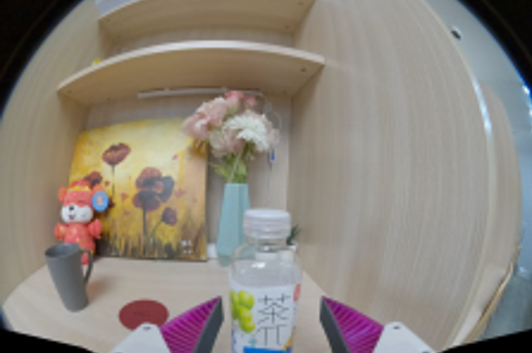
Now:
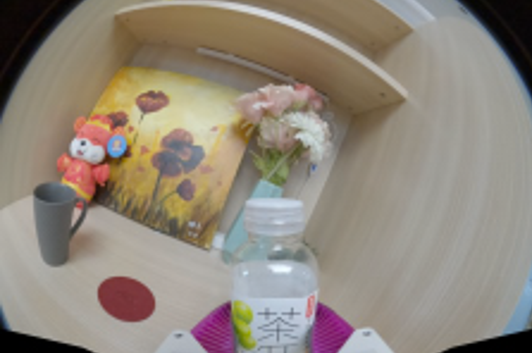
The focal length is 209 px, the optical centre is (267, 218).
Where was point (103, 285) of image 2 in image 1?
[122, 311]
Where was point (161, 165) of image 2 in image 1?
[142, 204]
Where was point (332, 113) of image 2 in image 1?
[270, 103]
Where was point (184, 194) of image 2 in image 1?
[169, 220]
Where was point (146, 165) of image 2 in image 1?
[130, 208]
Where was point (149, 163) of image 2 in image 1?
[131, 205]
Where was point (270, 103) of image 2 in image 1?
[208, 118]
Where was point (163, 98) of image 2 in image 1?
[124, 148]
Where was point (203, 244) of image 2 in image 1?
[200, 256]
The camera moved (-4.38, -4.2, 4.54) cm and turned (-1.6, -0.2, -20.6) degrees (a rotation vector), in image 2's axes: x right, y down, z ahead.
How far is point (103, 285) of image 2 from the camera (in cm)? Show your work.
In image 1: (122, 311)
Lens distortion: too large to triangulate
Depth by eye ≈ 21.1 cm
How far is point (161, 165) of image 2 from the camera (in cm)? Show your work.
In image 1: (142, 204)
Lens distortion: too large to triangulate
Depth by eye ≈ 43.3 cm
